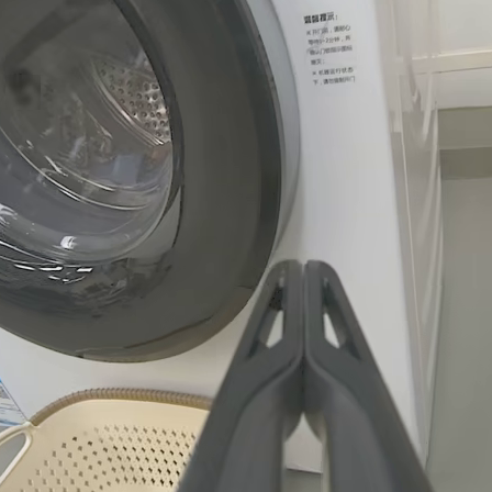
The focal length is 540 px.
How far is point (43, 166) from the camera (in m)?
0.52
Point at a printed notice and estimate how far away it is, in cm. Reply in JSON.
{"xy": [327, 31], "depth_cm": 33.9}
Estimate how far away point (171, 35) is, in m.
0.34
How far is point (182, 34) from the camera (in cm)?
33.0
